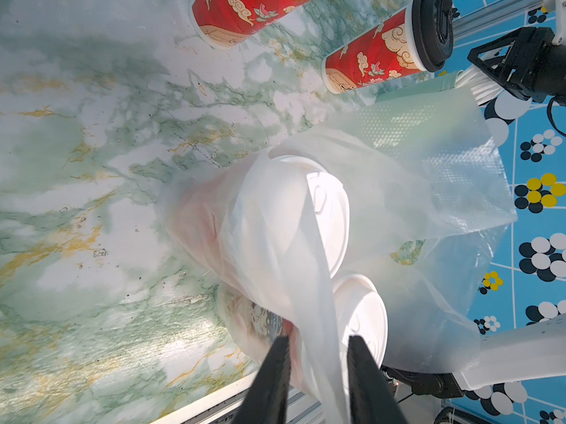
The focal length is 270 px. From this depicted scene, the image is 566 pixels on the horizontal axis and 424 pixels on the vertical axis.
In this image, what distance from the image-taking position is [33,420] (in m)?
0.239

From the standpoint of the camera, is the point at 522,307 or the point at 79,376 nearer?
the point at 79,376

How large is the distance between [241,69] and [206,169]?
129mm

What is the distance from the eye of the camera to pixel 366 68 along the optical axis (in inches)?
14.41

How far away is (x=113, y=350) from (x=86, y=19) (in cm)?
27.5

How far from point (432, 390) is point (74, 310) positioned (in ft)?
1.576

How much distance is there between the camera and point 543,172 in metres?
0.568

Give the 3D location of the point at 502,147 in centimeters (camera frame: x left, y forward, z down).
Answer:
(-57.0, 63.2, -15.6)

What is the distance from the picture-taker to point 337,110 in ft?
1.501

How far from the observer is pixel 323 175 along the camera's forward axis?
6.38 inches

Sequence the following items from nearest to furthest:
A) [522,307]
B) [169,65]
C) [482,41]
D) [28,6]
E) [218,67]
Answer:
[28,6] < [169,65] < [218,67] < [522,307] < [482,41]

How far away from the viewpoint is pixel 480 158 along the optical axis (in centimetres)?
11.7

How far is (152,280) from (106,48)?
0.206 metres

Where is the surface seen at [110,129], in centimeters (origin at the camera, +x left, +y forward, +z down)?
(15.4, 26.1, -7.1)

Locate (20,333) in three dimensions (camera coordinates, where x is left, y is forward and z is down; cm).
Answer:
(19.5, 23.2, 8.5)

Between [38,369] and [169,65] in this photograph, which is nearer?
[38,369]

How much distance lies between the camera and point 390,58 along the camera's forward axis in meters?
0.333

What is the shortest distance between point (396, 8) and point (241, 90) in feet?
1.656

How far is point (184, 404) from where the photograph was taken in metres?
0.310

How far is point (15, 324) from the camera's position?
231 mm

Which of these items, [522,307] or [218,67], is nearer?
[218,67]

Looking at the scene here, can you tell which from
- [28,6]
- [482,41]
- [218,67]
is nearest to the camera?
[28,6]

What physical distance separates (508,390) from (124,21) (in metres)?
0.994
